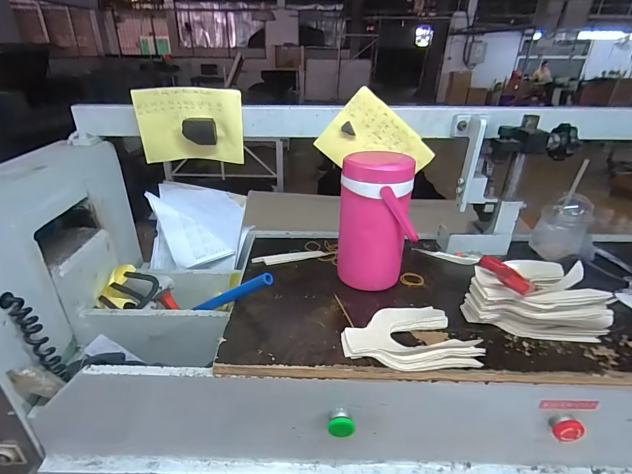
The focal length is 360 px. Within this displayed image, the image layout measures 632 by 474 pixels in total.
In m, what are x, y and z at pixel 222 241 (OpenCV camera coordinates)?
(-0.229, 0.010, 0.857)

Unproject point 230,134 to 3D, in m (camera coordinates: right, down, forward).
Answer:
(-0.181, -0.216, 0.739)

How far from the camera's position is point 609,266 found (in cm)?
76.7

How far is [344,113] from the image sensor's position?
0.724m

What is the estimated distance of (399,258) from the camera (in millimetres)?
652

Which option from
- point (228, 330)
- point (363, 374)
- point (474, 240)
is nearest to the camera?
point (363, 374)

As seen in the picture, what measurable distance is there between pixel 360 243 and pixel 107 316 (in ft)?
1.593

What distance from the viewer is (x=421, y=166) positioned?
774mm

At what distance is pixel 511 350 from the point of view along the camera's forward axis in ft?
1.749

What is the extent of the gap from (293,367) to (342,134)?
477 mm

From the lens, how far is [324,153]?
0.759 metres

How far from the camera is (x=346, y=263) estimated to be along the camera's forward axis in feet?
2.145

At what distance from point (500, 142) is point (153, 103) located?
2.236ft

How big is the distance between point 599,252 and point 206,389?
88.5cm

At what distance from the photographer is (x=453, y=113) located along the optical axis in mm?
740

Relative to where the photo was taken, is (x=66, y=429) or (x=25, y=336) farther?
(x=66, y=429)

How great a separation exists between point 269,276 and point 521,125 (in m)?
0.563

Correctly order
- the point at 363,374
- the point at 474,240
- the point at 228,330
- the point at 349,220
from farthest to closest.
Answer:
the point at 474,240
the point at 349,220
the point at 228,330
the point at 363,374

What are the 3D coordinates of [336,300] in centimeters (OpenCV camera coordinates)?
(3.5, 11.2, 62.5)

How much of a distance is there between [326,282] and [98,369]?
0.391 metres

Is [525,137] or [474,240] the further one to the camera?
[474,240]

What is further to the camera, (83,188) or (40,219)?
(83,188)

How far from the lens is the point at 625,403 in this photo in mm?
535
